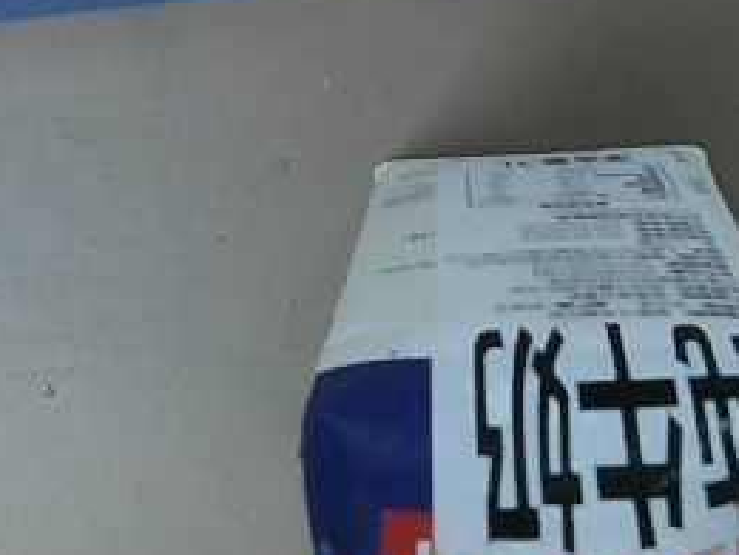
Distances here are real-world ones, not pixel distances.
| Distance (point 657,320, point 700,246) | 3.1 centimetres |
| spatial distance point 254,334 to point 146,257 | 3.0 centimetres |
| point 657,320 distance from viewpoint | 18.0 centimetres |
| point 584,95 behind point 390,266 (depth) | 7.7 centimetres |
